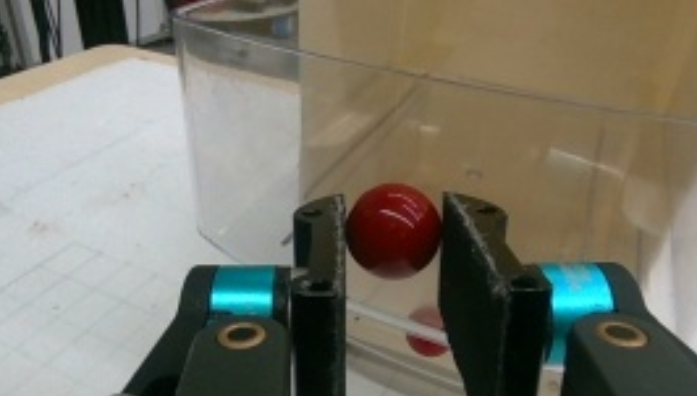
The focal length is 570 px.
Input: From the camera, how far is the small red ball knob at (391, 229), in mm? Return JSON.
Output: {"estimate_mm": 99}
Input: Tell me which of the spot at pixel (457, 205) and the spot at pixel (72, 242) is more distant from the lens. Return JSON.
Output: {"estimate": "spot at pixel (72, 242)"}
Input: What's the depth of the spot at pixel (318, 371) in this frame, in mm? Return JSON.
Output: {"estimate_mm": 76}
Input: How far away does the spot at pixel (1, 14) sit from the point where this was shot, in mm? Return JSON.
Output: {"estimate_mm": 1797}
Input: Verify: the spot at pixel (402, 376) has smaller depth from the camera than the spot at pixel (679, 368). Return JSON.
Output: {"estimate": false}
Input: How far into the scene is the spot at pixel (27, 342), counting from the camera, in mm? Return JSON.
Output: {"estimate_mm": 251}
